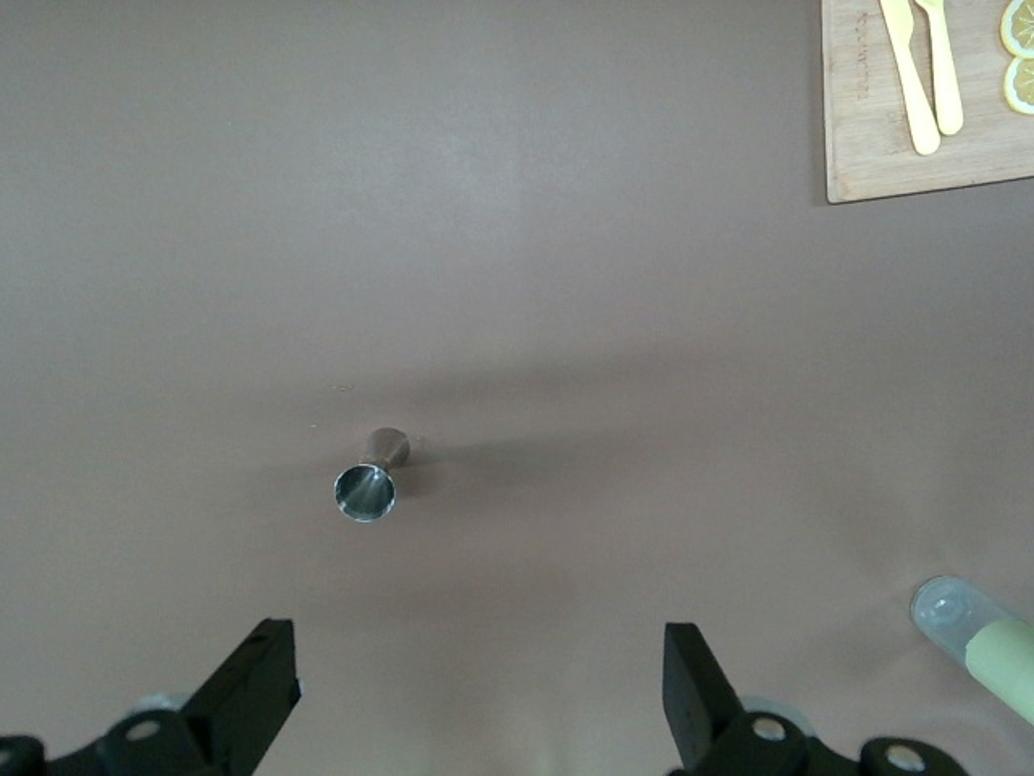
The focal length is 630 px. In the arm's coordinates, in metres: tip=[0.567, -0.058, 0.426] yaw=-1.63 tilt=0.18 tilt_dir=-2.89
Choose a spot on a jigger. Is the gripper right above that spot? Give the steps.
Jigger: pixel (364, 489)
Where the gripper would land: (485, 344)
Gap right in the picture ≈ -0.101 m
Gap up in the picture ≈ -0.097 m
Picture right, in the arm's axes = (cos(yaw), sin(yaw)) = (cos(-1.63), sin(-1.63)) = (-0.059, -0.998)
Picture up, in the arm's axes = (-sin(yaw), cos(yaw)) = (0.998, -0.059)
Move = gap right * picture right + gap up * picture up = -0.101 * (-0.059, -0.998) + (-0.097) * (0.998, -0.059) = (-0.091, 0.107) m
Target = tip + move = (0.567, -0.058) + (-0.091, 0.107) = (0.476, 0.049) m
Distance to move = sqrt((-0.091)^2 + 0.107^2) = 0.140 m
Lined up (within 0.02 m)? 0.140 >= 0.02, so no
